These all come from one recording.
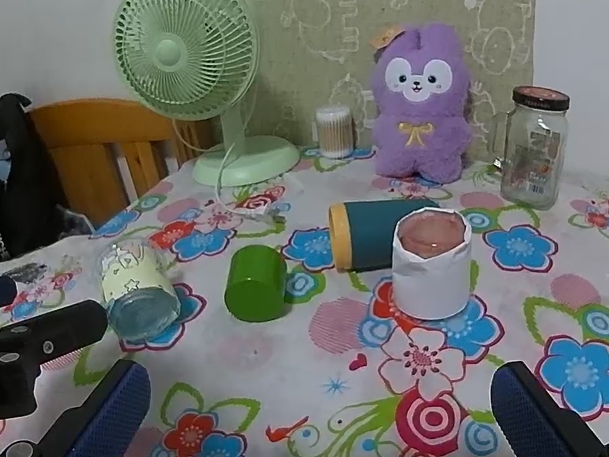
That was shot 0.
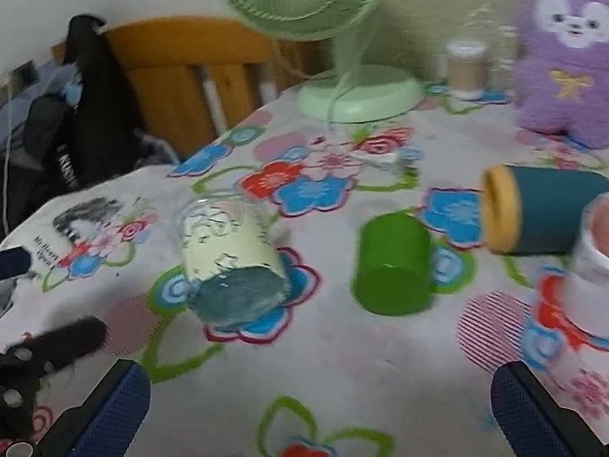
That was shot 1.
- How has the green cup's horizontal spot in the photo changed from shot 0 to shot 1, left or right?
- right
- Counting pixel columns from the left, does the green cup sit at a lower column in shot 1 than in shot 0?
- no
